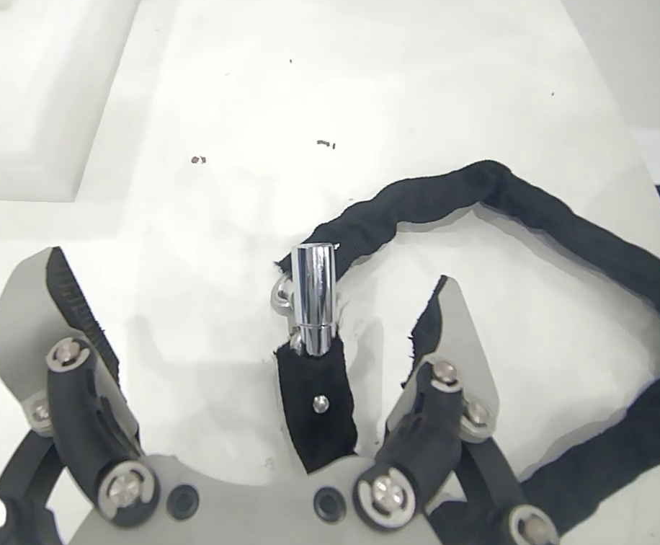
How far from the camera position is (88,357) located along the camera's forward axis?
7.2 cm

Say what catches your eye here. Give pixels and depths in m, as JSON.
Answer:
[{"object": "lock", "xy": [314, 298], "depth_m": 0.143}]

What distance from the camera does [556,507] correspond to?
0.151 meters

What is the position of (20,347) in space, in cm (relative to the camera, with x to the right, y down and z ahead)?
(-7.3, 1.9, 6.9)

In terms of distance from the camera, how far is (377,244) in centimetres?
18.5

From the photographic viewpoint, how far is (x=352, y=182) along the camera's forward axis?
0.208 meters

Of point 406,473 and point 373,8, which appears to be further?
point 373,8

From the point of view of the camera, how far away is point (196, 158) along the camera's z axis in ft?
0.655

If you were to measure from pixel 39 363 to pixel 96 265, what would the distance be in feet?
0.376

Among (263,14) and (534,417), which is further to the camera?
(263,14)

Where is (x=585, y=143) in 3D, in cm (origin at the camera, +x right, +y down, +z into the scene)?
(16.2, -8.2, 24.3)

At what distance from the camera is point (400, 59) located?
25.1cm

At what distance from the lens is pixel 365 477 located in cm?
6.4

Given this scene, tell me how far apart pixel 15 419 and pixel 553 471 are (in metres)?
0.241

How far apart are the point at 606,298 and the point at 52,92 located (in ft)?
1.046

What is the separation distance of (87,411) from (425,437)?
0.072 meters

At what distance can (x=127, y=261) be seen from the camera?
17.1cm

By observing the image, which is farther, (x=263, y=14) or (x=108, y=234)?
(x=263, y=14)
